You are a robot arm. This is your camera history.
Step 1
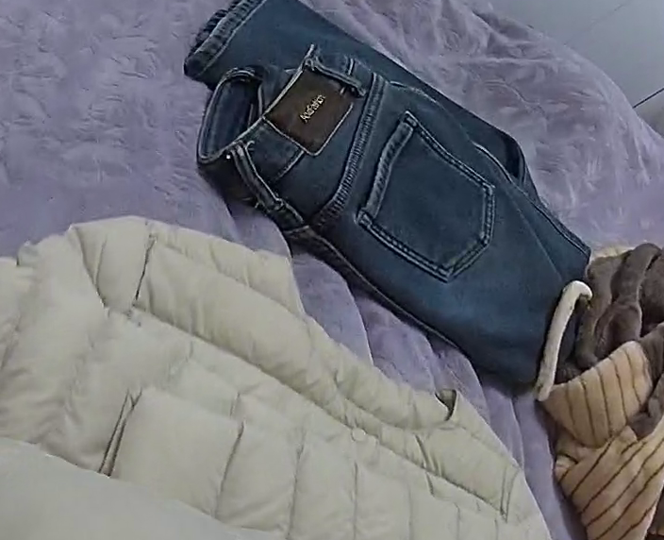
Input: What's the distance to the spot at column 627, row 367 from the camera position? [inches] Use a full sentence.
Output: The camera is separated from the spot at column 627, row 367 by 21.3 in.
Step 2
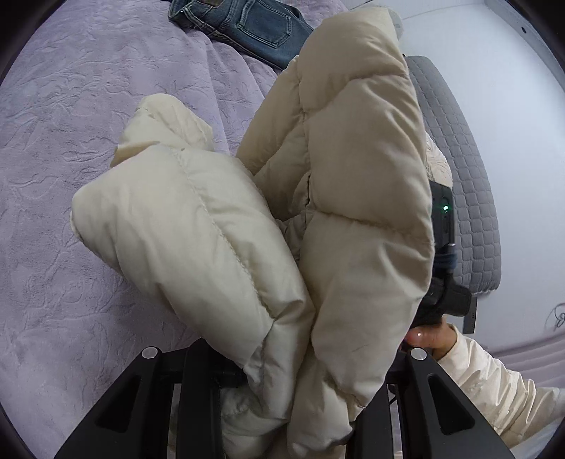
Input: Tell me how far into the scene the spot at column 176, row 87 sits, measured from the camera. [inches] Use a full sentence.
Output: The photo places the spot at column 176, row 87 at a depth of 6.4 in.
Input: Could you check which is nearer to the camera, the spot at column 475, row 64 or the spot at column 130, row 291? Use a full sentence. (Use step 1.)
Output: Of the spot at column 130, row 291 and the spot at column 475, row 64, the one nearer the lens is the spot at column 130, row 291.
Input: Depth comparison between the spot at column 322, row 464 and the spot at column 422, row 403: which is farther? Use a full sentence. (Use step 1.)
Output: Measured from the camera, the farther of the spot at column 322, row 464 and the spot at column 422, row 403 is the spot at column 422, row 403.
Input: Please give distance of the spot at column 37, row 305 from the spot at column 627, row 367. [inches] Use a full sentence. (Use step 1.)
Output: The real-world distance between the spot at column 37, row 305 and the spot at column 627, row 367 is approximately 21.1 in.
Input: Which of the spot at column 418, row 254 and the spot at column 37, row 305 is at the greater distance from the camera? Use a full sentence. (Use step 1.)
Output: Comparing how far the spot at column 418, row 254 and the spot at column 37, row 305 are from the camera, the farther is the spot at column 418, row 254.
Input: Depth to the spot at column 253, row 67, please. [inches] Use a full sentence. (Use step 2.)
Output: The camera's distance to the spot at column 253, row 67 comes out to 10.2 in.
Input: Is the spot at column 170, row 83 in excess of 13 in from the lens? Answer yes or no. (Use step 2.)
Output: no
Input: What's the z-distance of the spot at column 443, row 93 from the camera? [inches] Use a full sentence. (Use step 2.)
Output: Relative to the camera, the spot at column 443, row 93 sits at a depth of 33.7 in.
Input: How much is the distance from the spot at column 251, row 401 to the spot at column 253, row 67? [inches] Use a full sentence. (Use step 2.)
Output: Measured in 3D, the distance from the spot at column 251, row 401 to the spot at column 253, row 67 is 15.2 in.
